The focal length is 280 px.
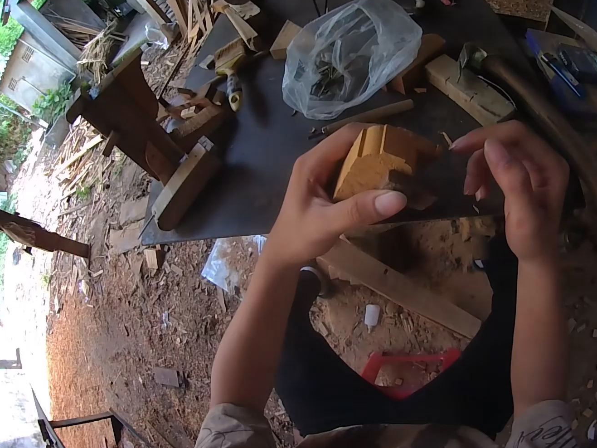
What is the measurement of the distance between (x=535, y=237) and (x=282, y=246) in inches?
7.83

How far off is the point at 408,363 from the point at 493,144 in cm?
98.5

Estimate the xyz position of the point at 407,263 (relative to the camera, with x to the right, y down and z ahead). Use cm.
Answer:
(38.6, 14.3, 93.8)

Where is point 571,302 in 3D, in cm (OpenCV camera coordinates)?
(100.7, 29.4, 63.4)

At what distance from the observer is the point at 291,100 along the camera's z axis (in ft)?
0.99

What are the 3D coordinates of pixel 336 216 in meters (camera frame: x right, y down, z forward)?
(0.025, -0.005, 0.185)

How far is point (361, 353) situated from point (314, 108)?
0.95 m

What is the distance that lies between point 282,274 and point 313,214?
0.08 metres

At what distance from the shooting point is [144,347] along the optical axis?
4.746ft

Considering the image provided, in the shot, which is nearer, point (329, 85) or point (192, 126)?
point (329, 85)

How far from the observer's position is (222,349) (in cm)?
28.9

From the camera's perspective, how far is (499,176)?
13.5cm

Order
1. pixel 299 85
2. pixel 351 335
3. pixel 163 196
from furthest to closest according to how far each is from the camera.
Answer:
pixel 351 335
pixel 163 196
pixel 299 85

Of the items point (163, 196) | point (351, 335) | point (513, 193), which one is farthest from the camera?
point (351, 335)

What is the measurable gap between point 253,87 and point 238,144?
0.336ft

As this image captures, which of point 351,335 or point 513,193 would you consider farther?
point 351,335

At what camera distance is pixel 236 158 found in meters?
0.35

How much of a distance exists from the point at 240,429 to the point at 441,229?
933 millimetres

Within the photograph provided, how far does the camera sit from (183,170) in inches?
13.25

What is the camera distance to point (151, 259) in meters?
1.55

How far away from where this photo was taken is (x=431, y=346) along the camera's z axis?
34.66 inches

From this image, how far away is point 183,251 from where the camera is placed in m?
1.48
